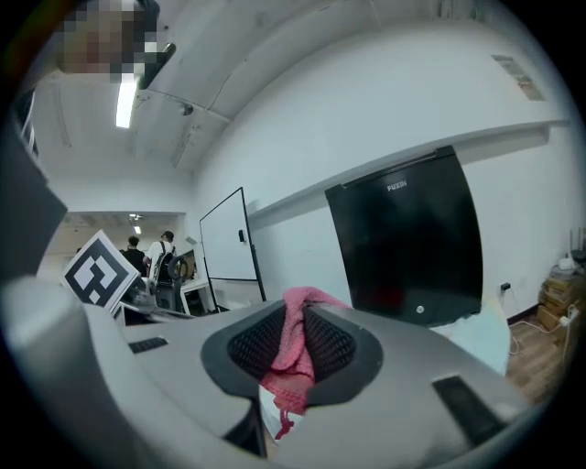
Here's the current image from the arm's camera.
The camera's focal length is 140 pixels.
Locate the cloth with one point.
(296, 353)
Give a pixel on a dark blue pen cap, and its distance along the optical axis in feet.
I don't see any dark blue pen cap in this image.
